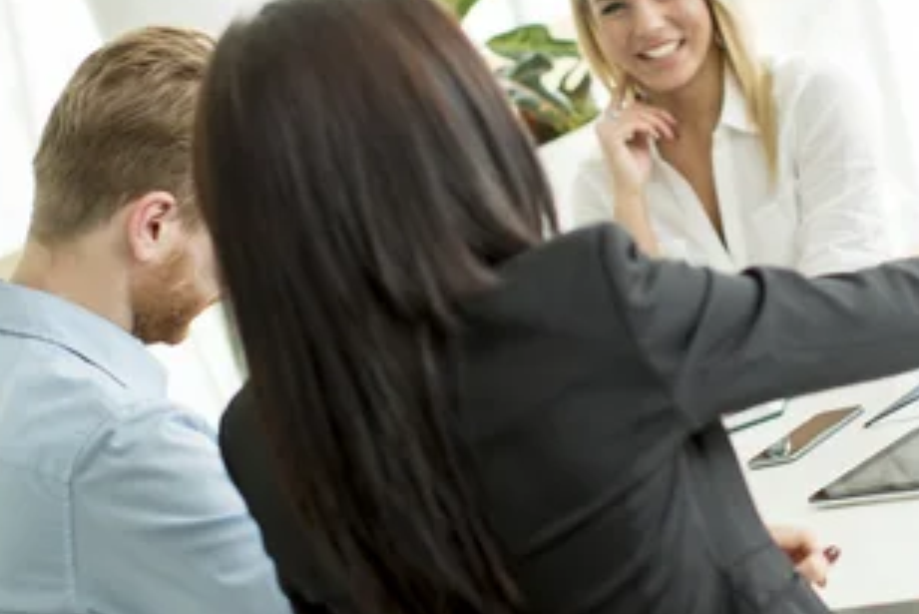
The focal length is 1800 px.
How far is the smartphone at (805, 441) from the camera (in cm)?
170.6
